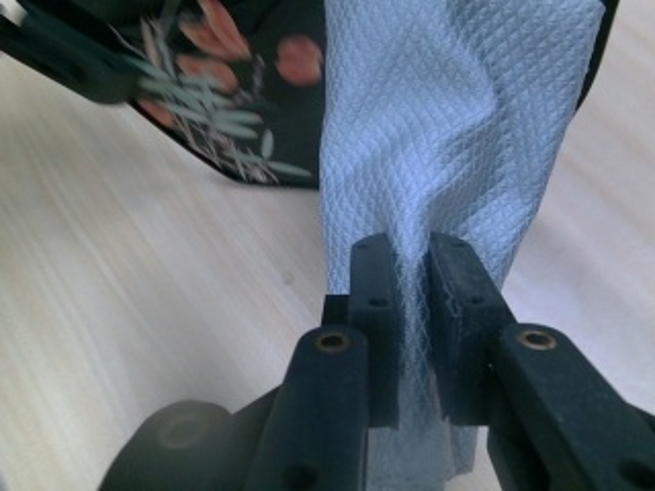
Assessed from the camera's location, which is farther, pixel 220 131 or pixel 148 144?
pixel 148 144

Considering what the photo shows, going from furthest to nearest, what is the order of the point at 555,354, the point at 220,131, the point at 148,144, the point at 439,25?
the point at 148,144
the point at 220,131
the point at 439,25
the point at 555,354

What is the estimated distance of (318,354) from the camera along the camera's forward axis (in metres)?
0.067

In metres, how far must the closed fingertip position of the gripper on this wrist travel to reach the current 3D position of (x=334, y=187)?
0.027

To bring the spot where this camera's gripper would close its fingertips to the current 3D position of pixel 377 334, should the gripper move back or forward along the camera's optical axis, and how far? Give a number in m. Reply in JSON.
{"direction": "back", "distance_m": 0.034}

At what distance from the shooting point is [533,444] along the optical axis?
6.1cm

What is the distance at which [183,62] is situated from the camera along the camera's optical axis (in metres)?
0.166

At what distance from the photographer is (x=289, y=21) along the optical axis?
0.471 ft

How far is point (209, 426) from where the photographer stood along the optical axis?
0.192 ft

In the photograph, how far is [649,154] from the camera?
0.200 m

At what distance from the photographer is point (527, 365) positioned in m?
0.061

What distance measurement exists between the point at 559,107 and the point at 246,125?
0.130m

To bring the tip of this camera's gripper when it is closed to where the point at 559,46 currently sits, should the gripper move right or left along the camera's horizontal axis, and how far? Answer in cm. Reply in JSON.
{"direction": "right", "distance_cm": 2.9}

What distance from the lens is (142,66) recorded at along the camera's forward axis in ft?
0.566

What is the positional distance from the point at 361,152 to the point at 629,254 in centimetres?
15.4

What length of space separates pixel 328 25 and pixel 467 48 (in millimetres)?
32

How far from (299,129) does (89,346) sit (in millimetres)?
144

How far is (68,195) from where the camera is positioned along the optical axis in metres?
0.253

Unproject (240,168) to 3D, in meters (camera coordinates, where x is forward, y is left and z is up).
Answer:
(0.218, 0.041, 0.037)

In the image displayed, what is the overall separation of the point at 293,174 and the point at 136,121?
0.108 m

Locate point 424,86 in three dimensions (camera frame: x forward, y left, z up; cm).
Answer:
(9.6, -2.1, 3.5)

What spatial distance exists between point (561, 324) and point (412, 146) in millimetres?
133

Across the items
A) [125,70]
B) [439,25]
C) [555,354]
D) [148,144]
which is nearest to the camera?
[555,354]

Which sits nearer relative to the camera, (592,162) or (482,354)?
(482,354)

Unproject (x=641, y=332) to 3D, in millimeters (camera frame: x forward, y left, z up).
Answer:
(177, -134, -37)

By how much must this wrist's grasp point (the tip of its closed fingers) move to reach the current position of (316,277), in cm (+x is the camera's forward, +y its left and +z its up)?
(9.9, 2.4, -0.8)
